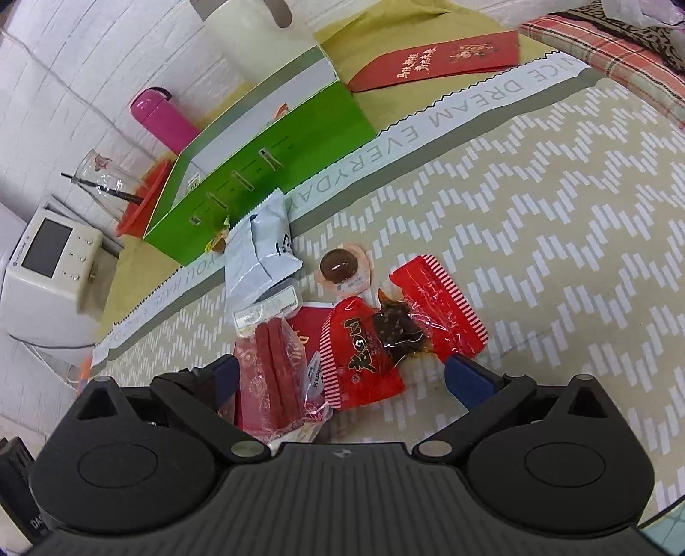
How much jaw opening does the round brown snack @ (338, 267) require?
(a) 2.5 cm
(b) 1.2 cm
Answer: (a)
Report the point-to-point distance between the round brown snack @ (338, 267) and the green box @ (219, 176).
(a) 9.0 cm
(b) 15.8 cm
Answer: (b)
